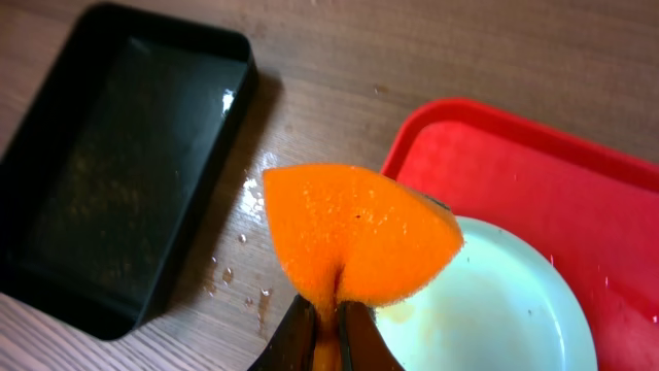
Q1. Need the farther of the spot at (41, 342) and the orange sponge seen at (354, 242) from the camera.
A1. the spot at (41, 342)

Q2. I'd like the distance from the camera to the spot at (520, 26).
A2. 30.3 cm

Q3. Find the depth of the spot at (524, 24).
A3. 30.3 cm

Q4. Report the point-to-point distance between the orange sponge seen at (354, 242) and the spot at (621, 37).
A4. 34.7 cm

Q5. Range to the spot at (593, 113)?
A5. 27.7 cm

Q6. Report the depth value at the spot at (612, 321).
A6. 23.9 cm

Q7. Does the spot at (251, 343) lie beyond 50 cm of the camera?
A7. no

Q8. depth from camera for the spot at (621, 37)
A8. 28.9 cm

